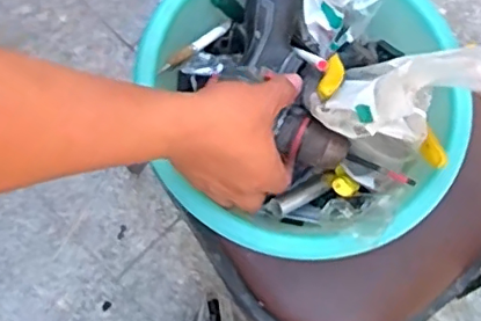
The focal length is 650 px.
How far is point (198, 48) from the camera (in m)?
0.664
